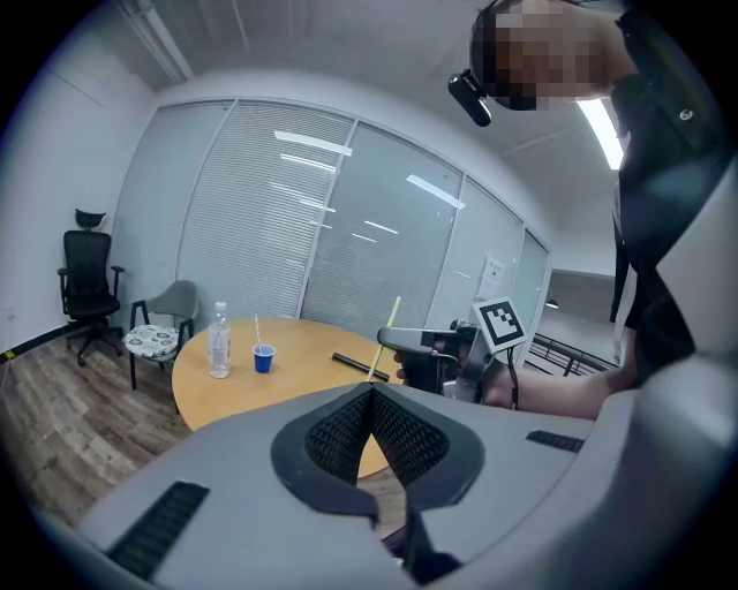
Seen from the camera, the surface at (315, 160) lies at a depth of 110.3 centimeters.
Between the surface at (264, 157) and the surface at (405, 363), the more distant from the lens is the surface at (264, 157).
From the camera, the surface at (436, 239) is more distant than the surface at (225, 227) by 40.5 centimeters.
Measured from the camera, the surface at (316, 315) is 131.2 centimeters away.
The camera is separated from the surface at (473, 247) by 155.2 centimeters.
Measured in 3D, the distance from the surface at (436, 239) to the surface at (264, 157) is 156.5 centimeters.
